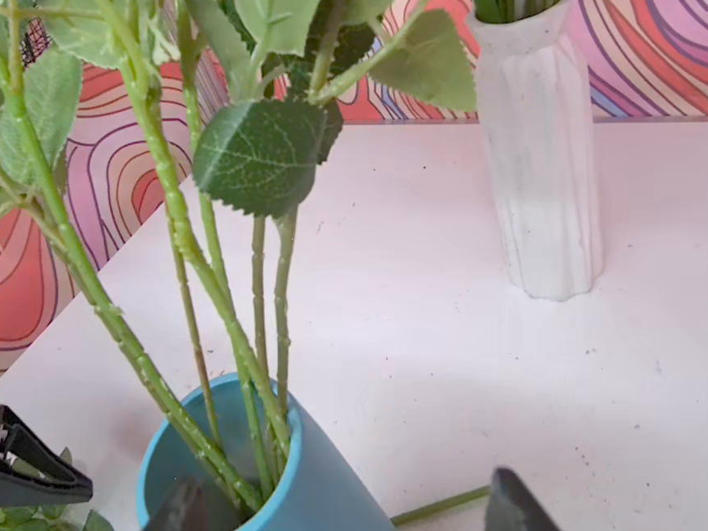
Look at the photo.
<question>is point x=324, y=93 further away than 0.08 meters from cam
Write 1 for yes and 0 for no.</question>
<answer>1</answer>
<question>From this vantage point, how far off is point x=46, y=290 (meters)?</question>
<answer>0.745 meters.</answer>
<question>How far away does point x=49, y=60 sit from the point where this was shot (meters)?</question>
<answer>0.180 meters.</answer>
